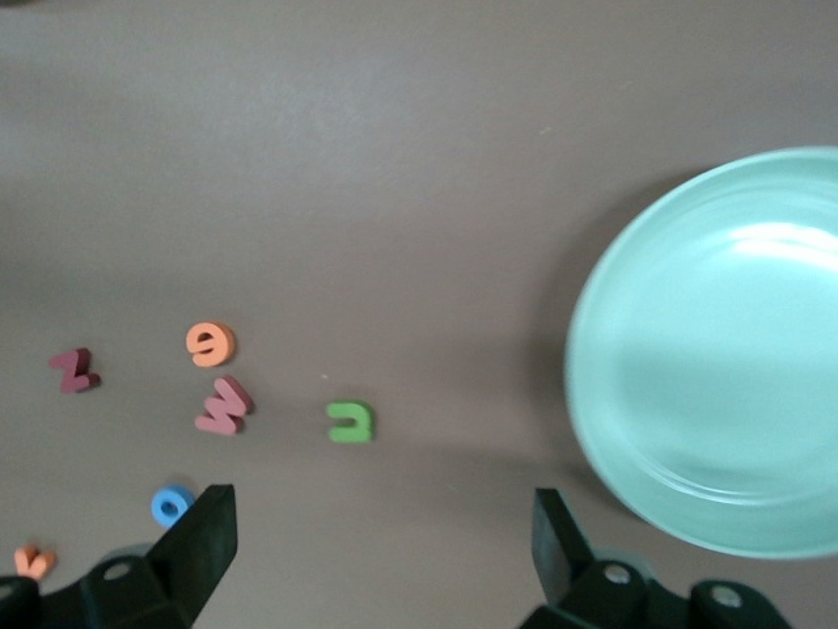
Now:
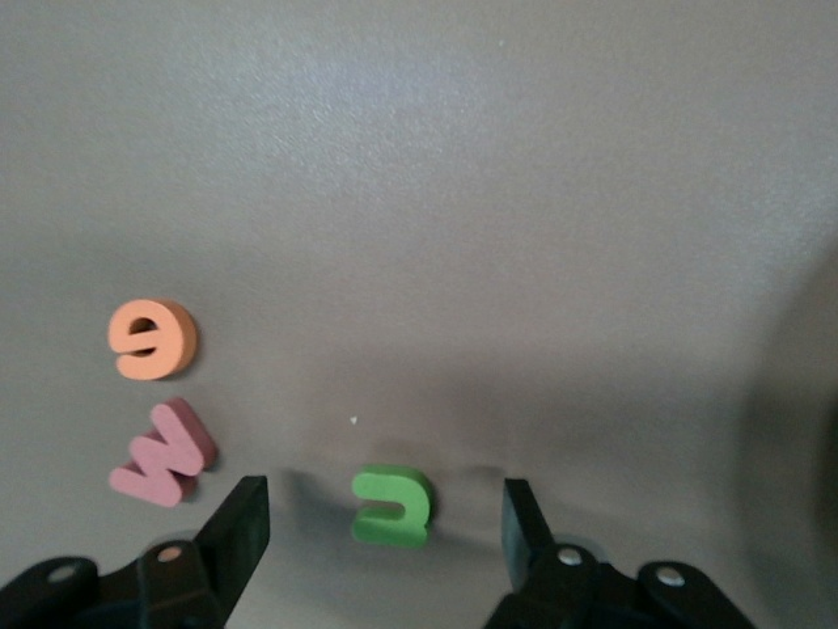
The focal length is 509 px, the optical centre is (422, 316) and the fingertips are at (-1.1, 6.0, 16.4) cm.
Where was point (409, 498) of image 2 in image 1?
[359, 415]
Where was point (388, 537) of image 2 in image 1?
[349, 437]
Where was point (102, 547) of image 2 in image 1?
[194, 463]
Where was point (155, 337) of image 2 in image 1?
[212, 342]
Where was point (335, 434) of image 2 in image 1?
[316, 385]
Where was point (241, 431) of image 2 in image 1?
[264, 390]
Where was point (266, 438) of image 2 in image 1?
[278, 391]
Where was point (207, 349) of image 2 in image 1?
[241, 346]
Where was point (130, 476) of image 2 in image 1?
[206, 420]
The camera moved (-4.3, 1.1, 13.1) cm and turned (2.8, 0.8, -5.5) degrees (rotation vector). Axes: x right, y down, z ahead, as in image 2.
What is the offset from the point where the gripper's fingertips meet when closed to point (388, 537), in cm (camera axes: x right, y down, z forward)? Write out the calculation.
Same point in image 1: (349, 437)
Lens distortion: small
Without the rotation = (349, 437) rotated by (-2.8, -0.8, 5.5) degrees = (328, 456)
Parallax in y = 456 - 537 = -81 px
Pixels from centre = 456 - 316 = 140 px
Depth = (focal length · move down - pixels from centre · move ahead) / parallax = (509 · 1.1 - 140 · 13.1) / (-81) = (559.9 - 1834) / (-81) = -1274.1 / (-81) = 15.7 cm
Right of the camera = (x - centre x) · depth / focal length = (388 - 422) · 15.7 / 509 = -1.0 cm
Down from the camera = (y - centre y) · depth / focal length = (537 - 316) · 15.7 / 509 = 6.8 cm
From the fingertips = (right, down, depth) - fingertips = (-1.0, 6.8, 15.7) - (-1.1, 6.0, 16.4) = (0.1, 0.8, -0.7) cm
Between the fingers? yes
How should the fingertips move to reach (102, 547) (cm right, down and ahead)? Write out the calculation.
Same point in image 1: (194, 463)
Lens distortion: small
Without the rotation = (194, 463) rotated by (-2.8, -0.8, 5.5) degrees = (167, 468)
Parallax in y = 468 - 547 = -79 px
Pixels from centre = 468 - 316 = 152 px
Depth = (focal length · move down - pixels from centre · move ahead) / parallax = (509 · 1.1 - 152 · 13.1) / (-79) = (559.9 - 1991.2) / (-79) = -1431.3 / (-79) = 18.1 cm
Right of the camera = (x - centre x) · depth / focal length = (102 - 422) · 18.1 / 509 = -11.4 cm
Down from the camera = (y - centre y) · depth / focal length = (547 - 316) · 18.1 / 509 = 8.2 cm
From the fingertips = (right, down, depth) - fingertips = (-11.4, 8.2, 18.1) - (-1.1, 6.0, 16.4) = (-10.3, 2.2, 1.7) cm
Between the fingers? no
